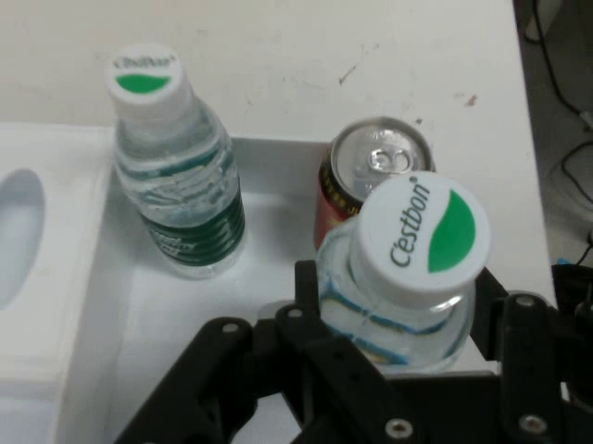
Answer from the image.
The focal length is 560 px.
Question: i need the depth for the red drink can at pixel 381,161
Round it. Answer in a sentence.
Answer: The z-distance from the camera to the red drink can at pixel 381,161 is 29 cm.

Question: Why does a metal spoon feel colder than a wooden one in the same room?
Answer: Metal conducts heat away from your hand faster than wood does.

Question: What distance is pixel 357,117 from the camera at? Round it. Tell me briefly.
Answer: The image puts pixel 357,117 at a depth of 45 cm.

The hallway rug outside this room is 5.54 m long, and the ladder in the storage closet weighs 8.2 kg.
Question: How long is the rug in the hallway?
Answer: The hallway rug is 5.54 m long.

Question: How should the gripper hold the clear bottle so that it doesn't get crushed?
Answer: Gently, with a light, steady grip

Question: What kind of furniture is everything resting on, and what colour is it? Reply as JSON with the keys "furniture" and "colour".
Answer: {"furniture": "table", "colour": "white"}

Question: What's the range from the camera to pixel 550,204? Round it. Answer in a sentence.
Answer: From the viewpoint of this photo, pixel 550,204 is 105 cm away.

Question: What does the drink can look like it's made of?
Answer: Metal, probably aluminium

